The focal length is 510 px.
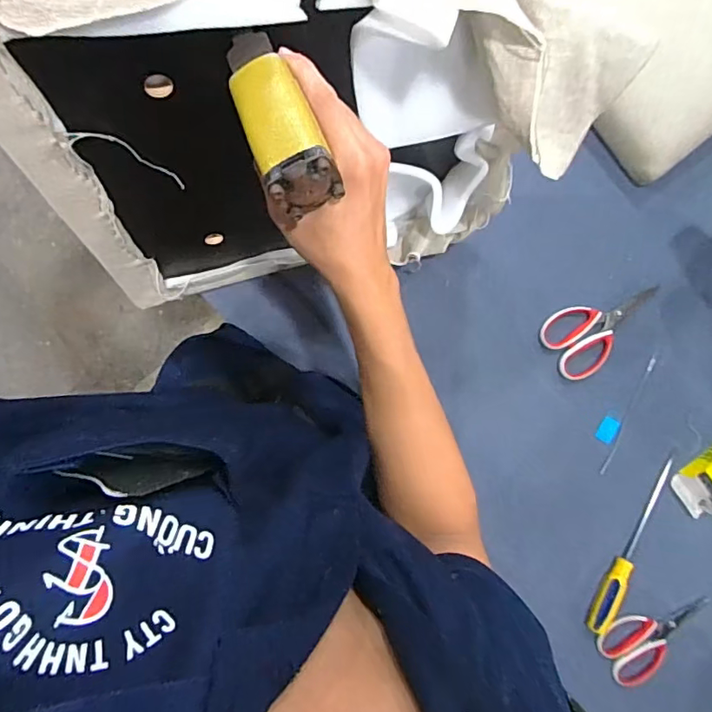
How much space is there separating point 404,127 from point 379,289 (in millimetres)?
181

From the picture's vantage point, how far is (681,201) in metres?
0.745

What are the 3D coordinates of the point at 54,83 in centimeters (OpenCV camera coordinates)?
(-33.0, -29.8, 56.4)

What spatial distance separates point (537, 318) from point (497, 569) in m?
0.378

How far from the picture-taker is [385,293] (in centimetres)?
38.8

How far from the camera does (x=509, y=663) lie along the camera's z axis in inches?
12.42

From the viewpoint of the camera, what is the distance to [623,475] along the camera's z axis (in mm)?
759

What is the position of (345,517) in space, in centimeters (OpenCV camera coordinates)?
(-0.6, 8.4, 26.6)

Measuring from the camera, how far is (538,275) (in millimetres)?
753

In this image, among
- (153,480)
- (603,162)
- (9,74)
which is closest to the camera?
(153,480)

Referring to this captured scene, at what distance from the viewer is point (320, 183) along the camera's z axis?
0.314m

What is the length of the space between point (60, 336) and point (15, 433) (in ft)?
4.602

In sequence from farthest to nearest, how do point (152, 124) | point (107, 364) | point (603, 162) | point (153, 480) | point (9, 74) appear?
point (107, 364), point (603, 162), point (152, 124), point (9, 74), point (153, 480)

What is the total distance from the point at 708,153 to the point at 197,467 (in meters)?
0.829

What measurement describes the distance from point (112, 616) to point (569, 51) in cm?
45.5

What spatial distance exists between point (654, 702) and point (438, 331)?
65.9cm

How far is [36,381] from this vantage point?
1.438m

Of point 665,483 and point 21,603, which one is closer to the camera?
point 21,603

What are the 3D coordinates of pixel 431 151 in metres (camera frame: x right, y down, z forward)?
(0.090, -0.244, 0.615)

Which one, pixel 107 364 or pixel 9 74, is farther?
pixel 107 364

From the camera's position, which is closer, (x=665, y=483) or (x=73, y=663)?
(x=73, y=663)

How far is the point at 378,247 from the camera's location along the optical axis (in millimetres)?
380

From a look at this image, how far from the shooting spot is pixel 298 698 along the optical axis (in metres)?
0.181
